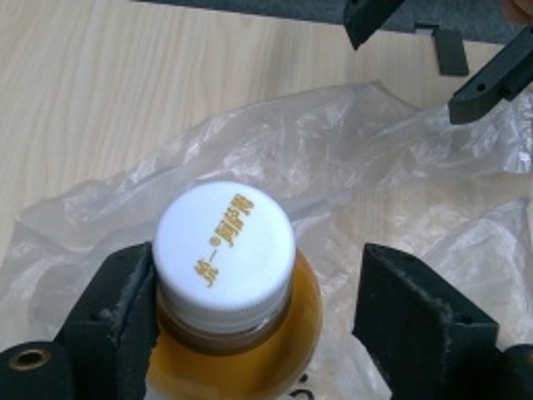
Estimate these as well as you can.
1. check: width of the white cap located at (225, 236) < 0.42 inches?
No.
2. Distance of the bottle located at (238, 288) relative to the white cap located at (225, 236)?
As the crow flies, the white cap located at (225, 236) to the bottle located at (238, 288) is 0.4 inches.
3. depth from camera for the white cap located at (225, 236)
The white cap located at (225, 236) has a depth from the camera of 3.2 inches.
